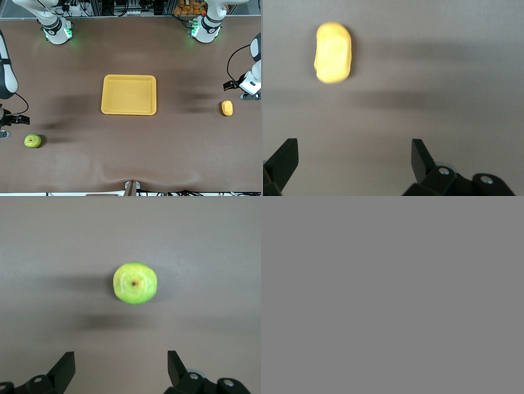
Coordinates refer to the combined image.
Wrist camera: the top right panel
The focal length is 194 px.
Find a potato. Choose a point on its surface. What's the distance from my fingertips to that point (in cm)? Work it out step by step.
Where the fingertips would meet: pixel (355, 151), depth ~ 16.4 cm
Potato: pixel (333, 53), depth ~ 27.6 cm
Forward = object depth - fingertip depth = 27.6 - 16.4 = 11.2 cm
Right of the fingertips ~ -3.7 cm
Down from the fingertips ~ -9.8 cm
Total distance = sqrt(forward**2 + right**2 + down**2) = sqrt(11.2**2 + (-3.7)**2 + (-9.8)**2) = 15.3 cm
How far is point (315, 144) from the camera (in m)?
0.361
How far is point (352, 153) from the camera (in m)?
0.362
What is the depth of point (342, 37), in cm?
27.6
